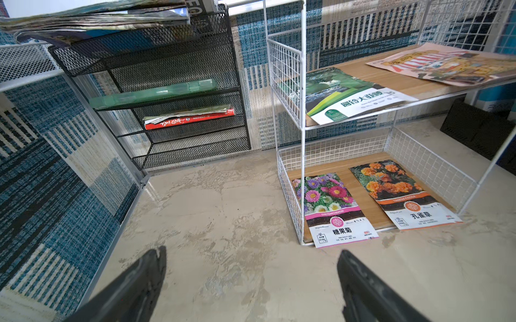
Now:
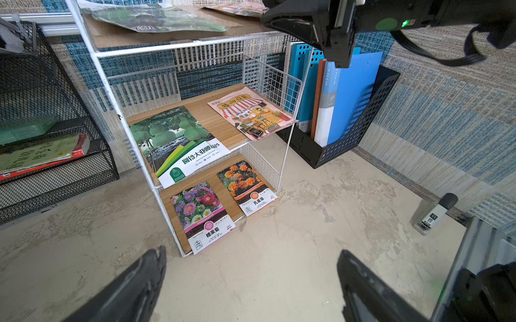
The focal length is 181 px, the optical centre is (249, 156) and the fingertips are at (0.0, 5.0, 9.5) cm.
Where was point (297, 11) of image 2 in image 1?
out of view
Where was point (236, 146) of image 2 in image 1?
[427, 96]
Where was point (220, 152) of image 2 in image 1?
[400, 97]
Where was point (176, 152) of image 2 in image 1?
[333, 97]
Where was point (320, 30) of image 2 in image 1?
out of view
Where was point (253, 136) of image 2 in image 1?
[463, 83]
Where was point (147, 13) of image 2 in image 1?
out of view
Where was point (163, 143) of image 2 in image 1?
[314, 91]
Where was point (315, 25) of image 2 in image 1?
out of view
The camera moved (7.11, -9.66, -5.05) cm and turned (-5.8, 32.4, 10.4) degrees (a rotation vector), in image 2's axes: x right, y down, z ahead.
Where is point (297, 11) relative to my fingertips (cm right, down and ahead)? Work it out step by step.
In image 1: out of view, so can't triangulate
Estimated depth ≈ 16.7 cm
Right of the camera ≈ 4.5 cm
Down from the camera ≈ -12.6 cm
Offset = (right, down, depth) − fingertips = (4.5, -12.6, 16.7) − (0.0, 5.0, 9.5) = (4.5, -17.6, 7.2) cm
Between the fingers? no
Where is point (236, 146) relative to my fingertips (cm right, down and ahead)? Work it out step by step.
In image 1: (427, 96)
Lens distortion: small
Corrected for the turn = (427, 96) rotated by (5.8, -32.4, -10.4) degrees = (280, 78)
Parallax in y = 78 − 146 = -68 px
Pixels from centre = 78 − 156 = -78 px
Depth = (focal length × move down − pixels from centre × move ahead) ÷ parallax = (181 × (-9.66) − (-78) × (-5.05)) ÷ (-68) = (-1748.46 − 393.9) ÷ (-68) = -2142.36 ÷ (-68) = 31.5 cm
Right of the camera = (x − centre x) × depth ÷ focal length = (236 − 249) × 31.5 ÷ 181 = -2.3 cm
Down from the camera = (y − centre y) × depth ÷ focal length = (146 − 156) × 31.5 ÷ 181 = -1.7 cm
Offset = (right, down, depth) − fingertips = (-2.3, -1.7, 31.5) − (0.0, 5.0, 9.5) = (-2.3, -6.7, 22.0) cm
Between the fingers? no
